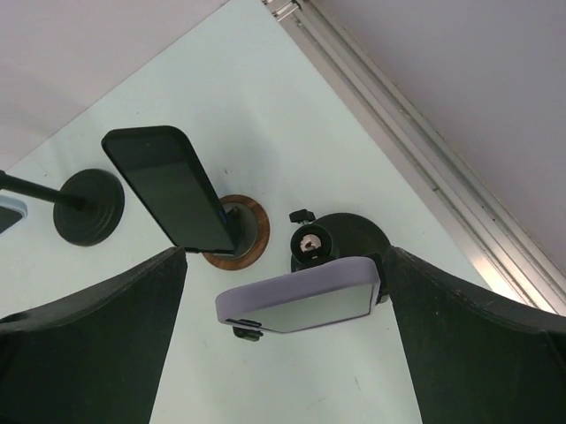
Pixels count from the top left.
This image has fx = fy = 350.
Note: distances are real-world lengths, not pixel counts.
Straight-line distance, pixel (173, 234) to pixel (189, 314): 4.8 in.
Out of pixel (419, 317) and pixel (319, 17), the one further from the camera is pixel (319, 17).
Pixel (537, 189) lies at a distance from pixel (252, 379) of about 13.4 in.
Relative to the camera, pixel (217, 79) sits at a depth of 18.9 in.
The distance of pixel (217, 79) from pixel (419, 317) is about 17.8 in.
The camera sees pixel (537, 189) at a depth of 12.0 in.
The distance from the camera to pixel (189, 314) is 16.4 in.
